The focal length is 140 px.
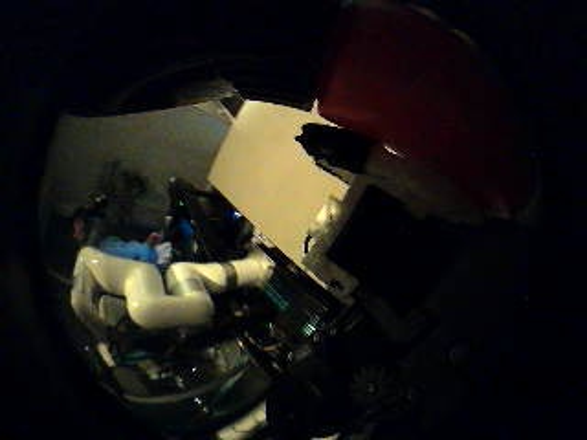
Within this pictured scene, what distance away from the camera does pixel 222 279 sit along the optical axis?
1.196 feet

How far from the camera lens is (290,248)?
39.8 cm

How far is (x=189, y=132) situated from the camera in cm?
126.8

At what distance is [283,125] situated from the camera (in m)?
0.484

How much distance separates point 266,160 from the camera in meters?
0.505

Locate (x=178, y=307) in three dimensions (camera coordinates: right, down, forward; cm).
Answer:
(-23.3, 18.7, 20.1)

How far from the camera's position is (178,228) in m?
0.899

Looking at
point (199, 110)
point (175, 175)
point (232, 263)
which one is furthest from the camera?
point (175, 175)

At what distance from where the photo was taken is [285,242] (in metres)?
0.411

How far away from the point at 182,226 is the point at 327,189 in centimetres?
102.0

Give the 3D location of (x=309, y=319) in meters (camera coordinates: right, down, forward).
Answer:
(0.058, 0.341, 0.391)

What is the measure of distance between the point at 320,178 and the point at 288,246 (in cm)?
21.4

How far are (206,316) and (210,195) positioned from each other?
103.9 centimetres

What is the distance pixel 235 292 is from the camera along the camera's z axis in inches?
19.96

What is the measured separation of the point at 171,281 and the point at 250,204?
36.9 cm

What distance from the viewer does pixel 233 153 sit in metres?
0.667

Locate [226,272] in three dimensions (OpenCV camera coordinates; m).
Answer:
(-0.199, 0.170, 0.385)

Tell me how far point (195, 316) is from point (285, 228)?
0.330 metres

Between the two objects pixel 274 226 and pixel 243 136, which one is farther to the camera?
pixel 243 136

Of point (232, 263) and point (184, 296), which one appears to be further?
point (232, 263)

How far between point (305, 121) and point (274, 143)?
0.474 feet

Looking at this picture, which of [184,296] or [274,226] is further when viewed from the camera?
[274,226]

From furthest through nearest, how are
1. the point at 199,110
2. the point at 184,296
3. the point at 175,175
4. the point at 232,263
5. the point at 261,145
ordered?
the point at 175,175 → the point at 199,110 → the point at 261,145 → the point at 232,263 → the point at 184,296
